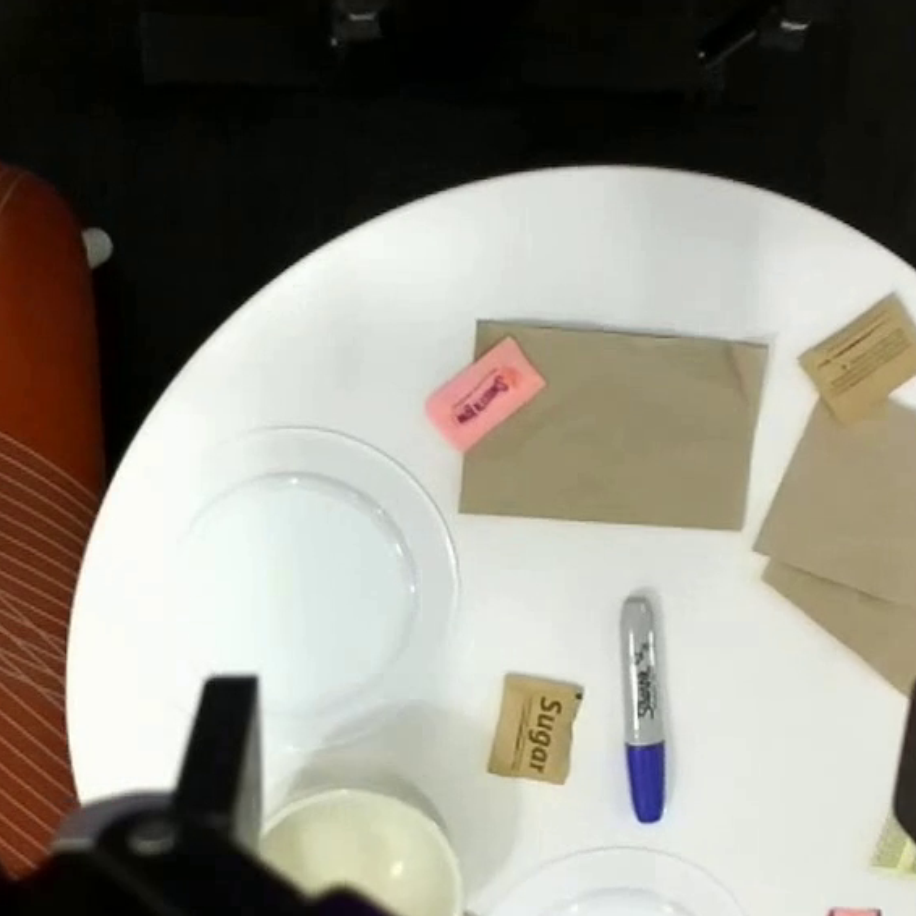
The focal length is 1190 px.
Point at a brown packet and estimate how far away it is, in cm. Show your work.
Location: (538, 730)
Endpoints: (526, 780), (544, 678)
Apparent span = √((544 - 526)² + (780 - 678)²) = 104 px
True span ≈ 6.3 cm
Depth = focal length · true span / apparent span = 1190 · 6.3 / 104 = 72.1 cm
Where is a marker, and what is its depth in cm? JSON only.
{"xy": [644, 703], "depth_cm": 68.1}
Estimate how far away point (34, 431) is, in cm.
92.3
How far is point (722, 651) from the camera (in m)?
0.696
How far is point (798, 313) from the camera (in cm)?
64.5
